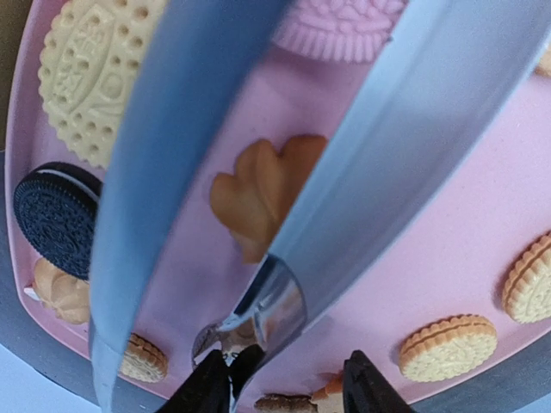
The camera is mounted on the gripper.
Rotate the picture so its right edge becomes the top. Is the black sandwich cookie seen at x=55, y=219 now above or below the tan leaf-shaped cookie seen at x=258, y=194?
below

To shift a digital zoom from framing the black sandwich cookie seen at x=55, y=219 to framing the tan leaf-shaped cookie seen at x=258, y=194, which horizontal direction must the view pan in the image, right or left?
right

